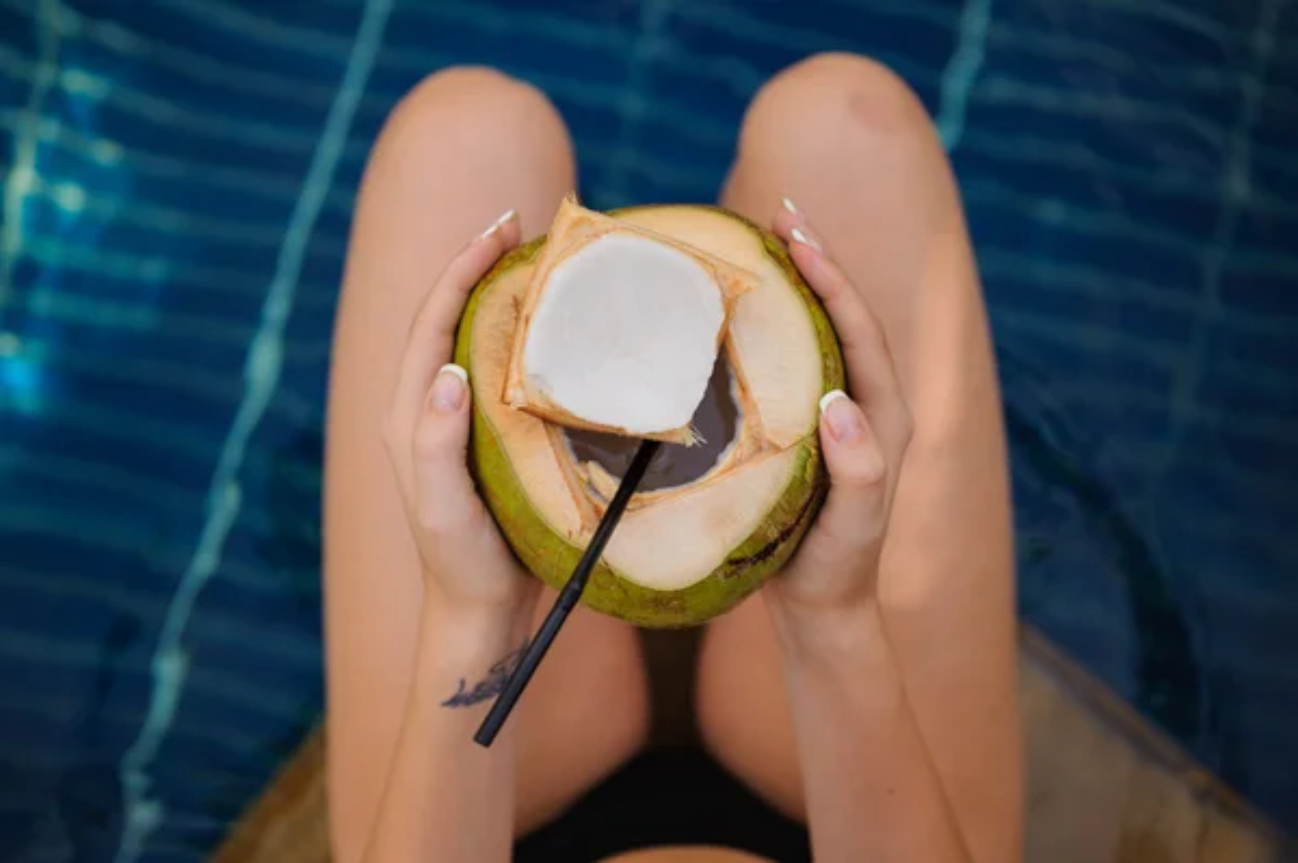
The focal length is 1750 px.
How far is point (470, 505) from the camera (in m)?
0.720
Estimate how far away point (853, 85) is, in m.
0.949
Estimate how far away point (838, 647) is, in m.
0.777
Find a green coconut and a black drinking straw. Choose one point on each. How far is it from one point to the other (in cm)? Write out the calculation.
Green coconut: at (684, 518), depth: about 70.7 cm
Black drinking straw: at (565, 598), depth: about 66.7 cm
Difference in the image plane: about 5.4 cm
Depth difference = 70.7 - 66.7 = 4.0 cm
Total distance = sqrt(difference in the image plane^2 + depth difference^2) = sqrt(5.4^2 + 4.0^2) = 6.7 cm
